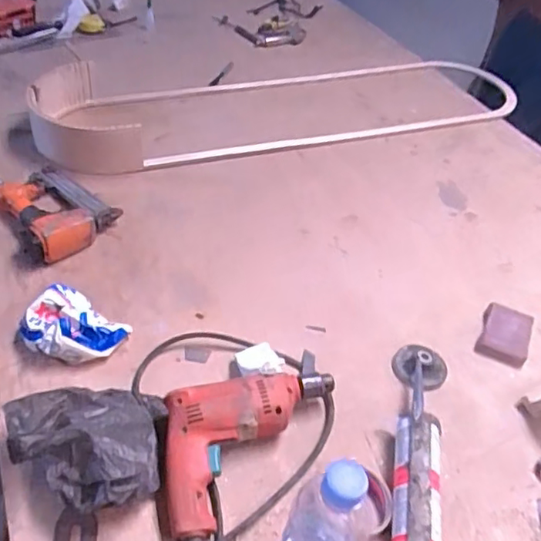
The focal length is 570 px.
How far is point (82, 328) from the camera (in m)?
0.763
